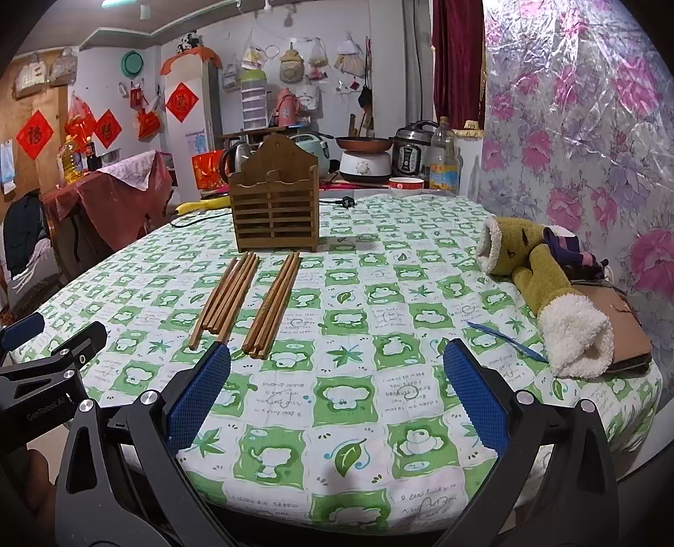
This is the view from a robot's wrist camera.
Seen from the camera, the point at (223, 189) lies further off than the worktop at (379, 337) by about 933mm.
